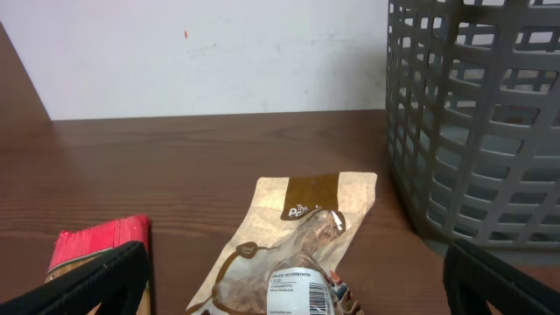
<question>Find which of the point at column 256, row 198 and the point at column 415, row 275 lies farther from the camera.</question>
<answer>the point at column 256, row 198</answer>
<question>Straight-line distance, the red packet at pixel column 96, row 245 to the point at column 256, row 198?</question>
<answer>~18.1 cm</answer>
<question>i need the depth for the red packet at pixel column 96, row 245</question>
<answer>~28.1 cm</answer>
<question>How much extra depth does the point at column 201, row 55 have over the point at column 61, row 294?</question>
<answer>~50.3 cm</answer>
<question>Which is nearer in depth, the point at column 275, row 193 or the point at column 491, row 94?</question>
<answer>the point at column 491, row 94</answer>
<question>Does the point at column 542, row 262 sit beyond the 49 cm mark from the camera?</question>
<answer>no</answer>
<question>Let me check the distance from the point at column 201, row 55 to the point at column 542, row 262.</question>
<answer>~59.2 cm</answer>
